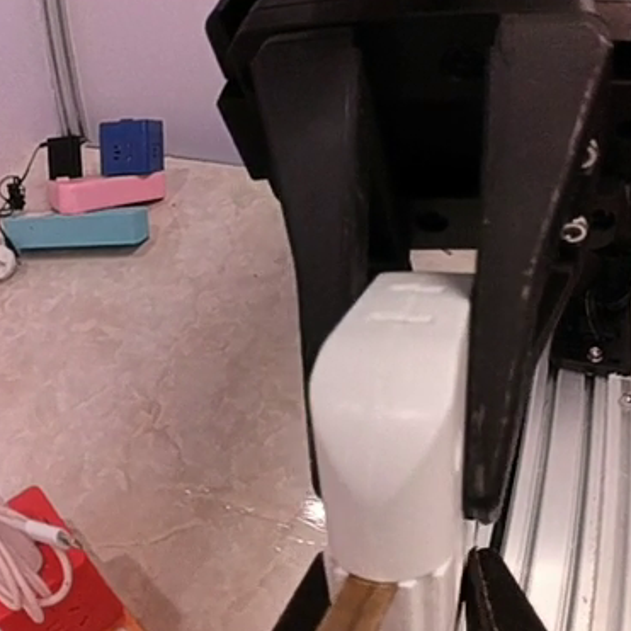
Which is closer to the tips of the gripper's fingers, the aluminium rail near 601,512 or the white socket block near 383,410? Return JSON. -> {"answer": "white socket block"}
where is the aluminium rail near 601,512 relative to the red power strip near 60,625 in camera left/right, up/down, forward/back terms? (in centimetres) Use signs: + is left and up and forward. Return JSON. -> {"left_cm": -29.2, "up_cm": 1.3, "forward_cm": 13.2}
